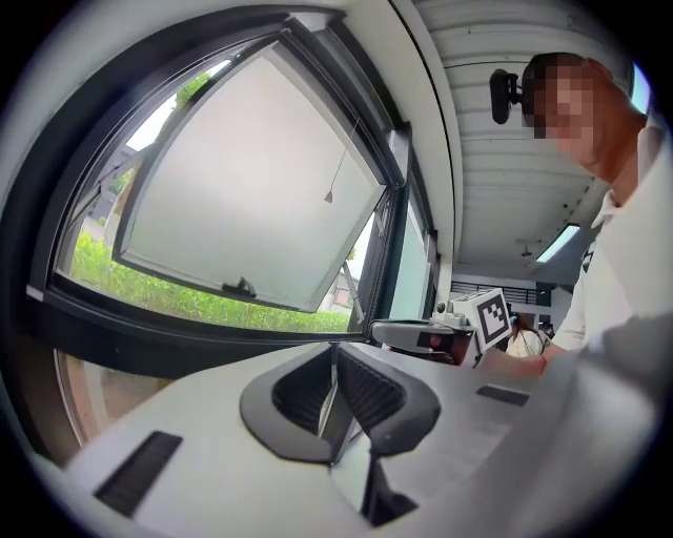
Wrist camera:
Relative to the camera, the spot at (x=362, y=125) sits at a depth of 46 cm.
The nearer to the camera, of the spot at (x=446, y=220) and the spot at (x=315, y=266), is the spot at (x=315, y=266).
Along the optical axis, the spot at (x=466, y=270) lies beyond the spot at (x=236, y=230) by 306 cm.
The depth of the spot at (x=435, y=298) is 267 cm.
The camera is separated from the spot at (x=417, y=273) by 163 cm.
